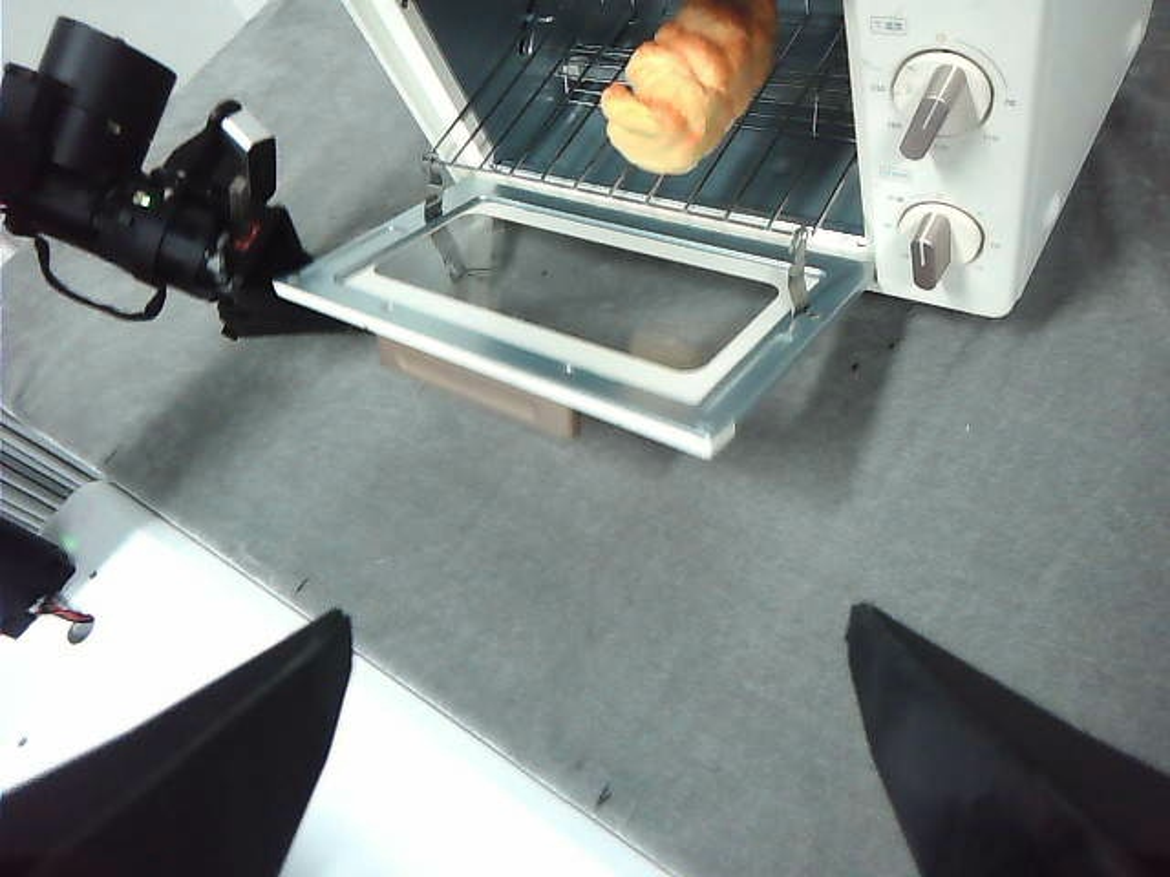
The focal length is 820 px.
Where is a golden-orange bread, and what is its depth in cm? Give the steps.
Pixel: (697, 77)
Edge pixels: (653, 39), (740, 114)
Size in the image = sqrt((740 - 653)^2 + (114 - 39)^2) = 115 px
Real size: about 5.5 cm
Depth = focal length * real size / size in the image = 820 * 5.5 / 115 = 39.2 cm
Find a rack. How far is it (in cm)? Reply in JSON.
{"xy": [531, 123], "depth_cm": 55.1}
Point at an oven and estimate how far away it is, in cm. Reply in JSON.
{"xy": [907, 150], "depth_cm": 31.4}
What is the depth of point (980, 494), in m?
0.38
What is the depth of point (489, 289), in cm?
55.6
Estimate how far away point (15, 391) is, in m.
0.67
